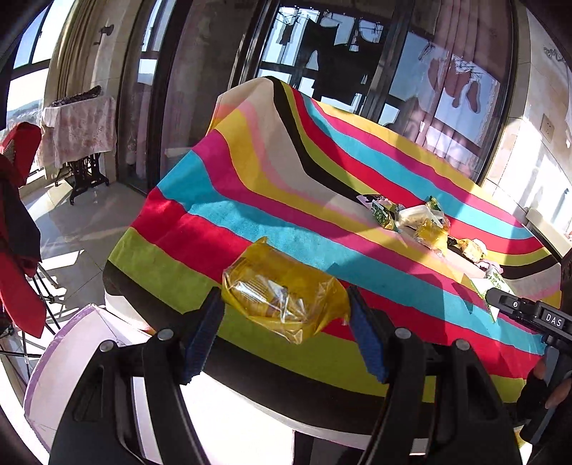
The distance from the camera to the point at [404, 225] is 39 cm.
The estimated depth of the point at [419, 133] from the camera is 78 cm.
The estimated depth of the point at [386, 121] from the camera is 80 cm.
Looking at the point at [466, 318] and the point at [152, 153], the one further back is the point at [152, 153].
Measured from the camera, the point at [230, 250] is 21 cm away.
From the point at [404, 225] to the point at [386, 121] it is 66 cm.
